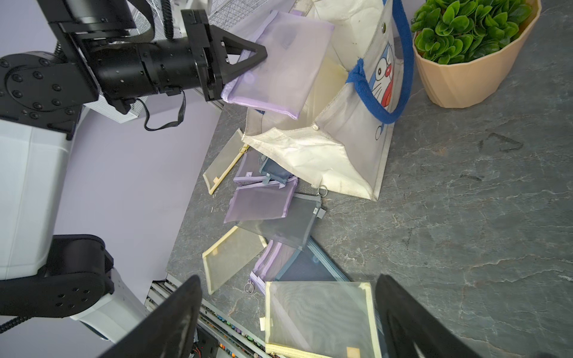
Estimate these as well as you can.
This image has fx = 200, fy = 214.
<question>From the camera's point of view, is the pouch at (278, 70) or the spot at pixel (490, 91) farther away?</question>
<answer>spot at pixel (490, 91)</answer>
<question>Give me the range from the camera to the spot at pixel (150, 89). (Unit: inches) Digits only.</question>
<answer>8.7</answer>
<question>Between the spot at pixel (490, 91) and the pouch at (278, 70), how far is it? (Unit: inches) Digits only.</question>
<answer>13.7</answer>
